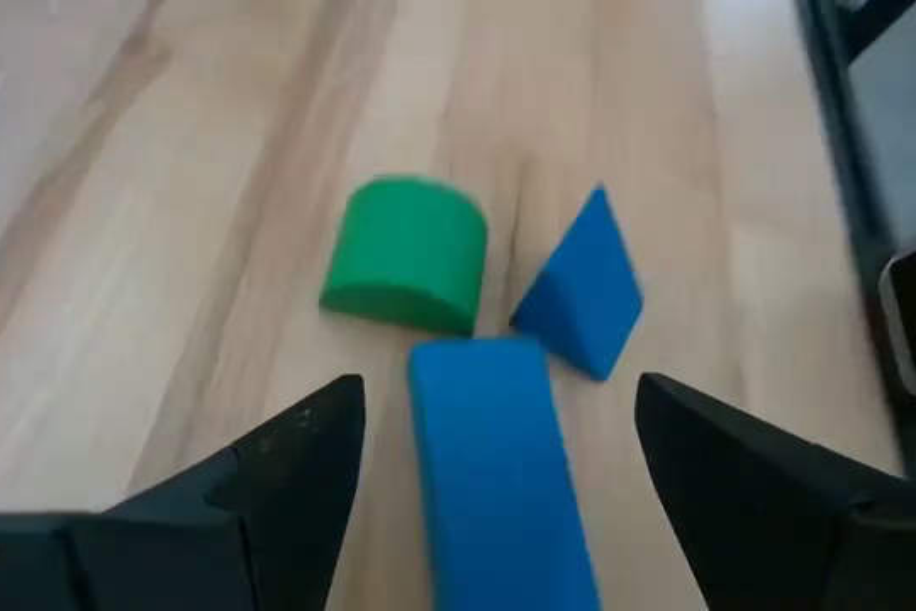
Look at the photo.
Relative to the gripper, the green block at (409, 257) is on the left.
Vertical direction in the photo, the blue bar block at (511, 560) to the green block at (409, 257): up.
